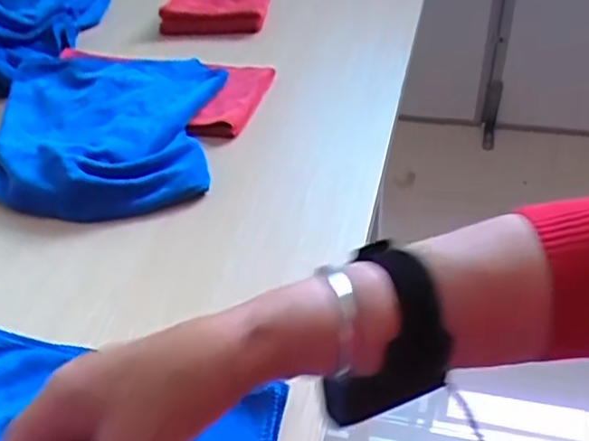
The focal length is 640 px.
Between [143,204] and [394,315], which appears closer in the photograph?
[394,315]

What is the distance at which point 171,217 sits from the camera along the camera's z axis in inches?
25.73

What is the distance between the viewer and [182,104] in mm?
765

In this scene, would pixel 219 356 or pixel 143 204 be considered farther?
pixel 143 204

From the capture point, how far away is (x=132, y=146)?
68.7 centimetres

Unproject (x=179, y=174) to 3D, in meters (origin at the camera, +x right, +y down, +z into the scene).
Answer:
(-0.117, -0.047, 0.648)

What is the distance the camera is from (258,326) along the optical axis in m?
0.271

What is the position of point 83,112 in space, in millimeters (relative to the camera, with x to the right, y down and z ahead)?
(-250, -128, 754)

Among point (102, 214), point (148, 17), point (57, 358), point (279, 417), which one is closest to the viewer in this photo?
point (279, 417)

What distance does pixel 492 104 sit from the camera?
8.194 ft

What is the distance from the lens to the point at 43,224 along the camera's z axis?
2.064 ft

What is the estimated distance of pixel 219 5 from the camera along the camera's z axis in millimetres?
1045

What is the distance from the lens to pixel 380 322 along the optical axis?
0.288 metres

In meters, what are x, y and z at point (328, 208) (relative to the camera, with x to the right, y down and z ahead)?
(0.064, -0.023, 1.190)

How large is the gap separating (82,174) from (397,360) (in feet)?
1.418

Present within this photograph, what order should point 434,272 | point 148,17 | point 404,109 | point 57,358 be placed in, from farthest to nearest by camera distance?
point 404,109, point 148,17, point 57,358, point 434,272

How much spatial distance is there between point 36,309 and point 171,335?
1.086 feet

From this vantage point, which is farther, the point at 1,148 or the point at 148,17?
the point at 148,17

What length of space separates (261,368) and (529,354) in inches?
6.01

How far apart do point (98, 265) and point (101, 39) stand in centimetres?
61.0

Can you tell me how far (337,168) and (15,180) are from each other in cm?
64.1

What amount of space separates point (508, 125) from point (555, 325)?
2.149 m

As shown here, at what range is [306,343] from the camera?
283 mm
